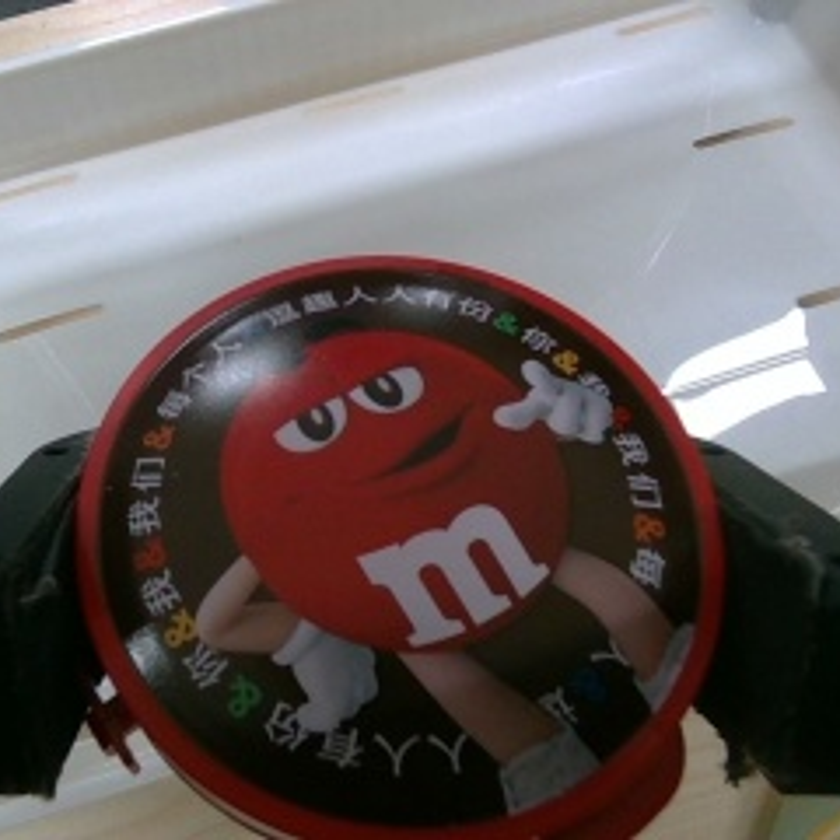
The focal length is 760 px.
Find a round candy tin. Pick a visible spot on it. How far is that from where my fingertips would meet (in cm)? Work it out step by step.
Where the fingertips would meet: pixel (376, 470), depth ≈ 11.4 cm
Round candy tin: pixel (400, 561), depth ≈ 7.6 cm
Forward = object depth − fingertip depth = 7.6 − 11.4 = -3.8 cm
Right of the fingertips ≈ -0.1 cm
Down from the fingertips ≈ 0.7 cm
Straight-line distance = √(forward² + right² + down²) = √((-3.8)² + (-0.1)² + 0.7²) = 3.9 cm
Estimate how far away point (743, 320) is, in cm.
22.2
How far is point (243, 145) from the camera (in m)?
0.257
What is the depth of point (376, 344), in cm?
8.9
